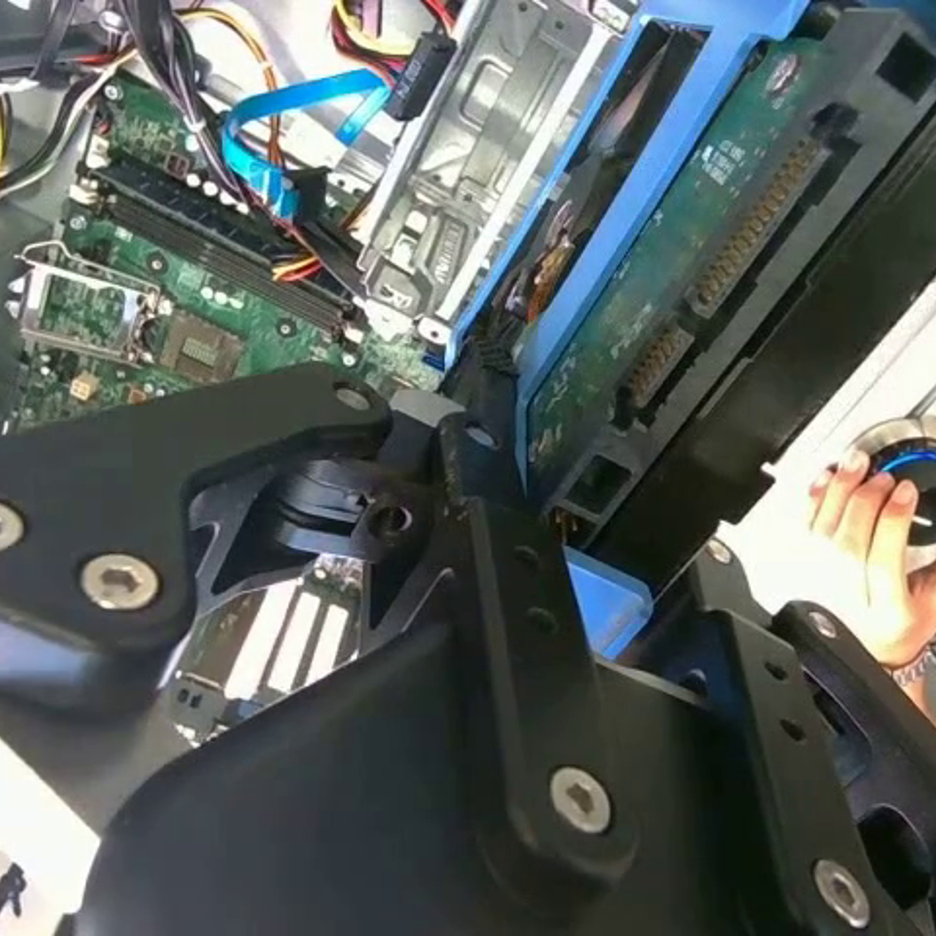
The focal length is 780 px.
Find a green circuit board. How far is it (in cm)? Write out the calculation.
Location: (626, 316)
Edge pixels: (530, 469), (809, 39)
Apparent size = √((809 - 530)² + (469 - 39)²) = 513 px
Actual size ≈ 7.0 cm
Distance = focal length · actual size / apparent size = 780 · 7.0 / 513 = 10.6 cm
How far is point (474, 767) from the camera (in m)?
0.07
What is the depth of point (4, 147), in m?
0.37
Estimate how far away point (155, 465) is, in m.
0.08
